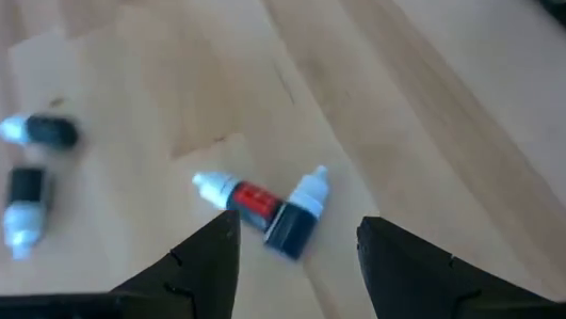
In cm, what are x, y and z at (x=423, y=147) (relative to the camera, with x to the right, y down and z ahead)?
(7.4, -0.6, 18.4)

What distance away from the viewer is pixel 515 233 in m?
0.165

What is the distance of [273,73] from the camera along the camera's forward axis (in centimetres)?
21.1

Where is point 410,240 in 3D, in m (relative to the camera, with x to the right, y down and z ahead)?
(0.031, 0.020, 0.086)

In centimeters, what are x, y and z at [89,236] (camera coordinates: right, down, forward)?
(-10.9, 4.3, 18.8)

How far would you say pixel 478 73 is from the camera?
196mm

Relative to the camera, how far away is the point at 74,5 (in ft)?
0.833

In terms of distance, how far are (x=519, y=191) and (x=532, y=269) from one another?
37 millimetres

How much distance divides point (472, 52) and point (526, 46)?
2.9cm

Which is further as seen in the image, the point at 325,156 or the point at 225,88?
the point at 225,88

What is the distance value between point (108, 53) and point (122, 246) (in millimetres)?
134

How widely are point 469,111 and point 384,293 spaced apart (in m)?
0.139

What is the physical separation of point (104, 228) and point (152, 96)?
0.279 feet

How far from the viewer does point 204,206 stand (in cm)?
18.7

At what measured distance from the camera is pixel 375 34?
0.213 metres

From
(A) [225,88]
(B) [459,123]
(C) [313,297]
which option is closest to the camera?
(C) [313,297]

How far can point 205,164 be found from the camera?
195mm

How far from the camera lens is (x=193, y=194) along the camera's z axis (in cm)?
19.0

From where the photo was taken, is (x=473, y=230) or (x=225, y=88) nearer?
(x=473, y=230)

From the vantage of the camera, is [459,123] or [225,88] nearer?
[459,123]

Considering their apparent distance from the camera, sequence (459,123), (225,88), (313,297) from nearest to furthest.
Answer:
(313,297)
(459,123)
(225,88)

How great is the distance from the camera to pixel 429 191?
0.577 ft
